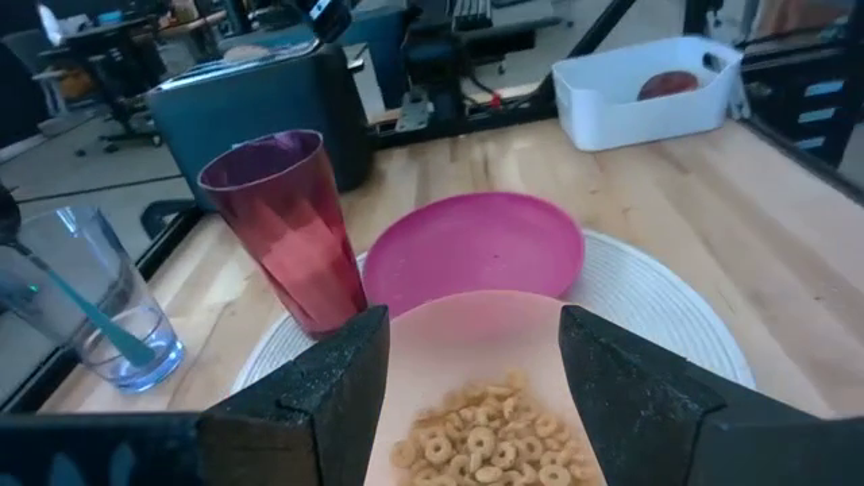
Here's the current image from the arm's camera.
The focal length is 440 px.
I need to point straight at the pale pink bowl near (x=493, y=392). How much left/right, how much up/down?
A) 3 cm right, then 13 cm up B) 3 cm left, then 13 cm down C) 3 cm left, then 13 cm up D) 3 cm right, then 13 cm down
Answer: D)
How far ahead of the fingertips, along the approach axis, is the pale pink bowl near (x=493, y=392)?
A) 4 cm B) 9 cm C) 6 cm D) 13 cm
Answer: D)
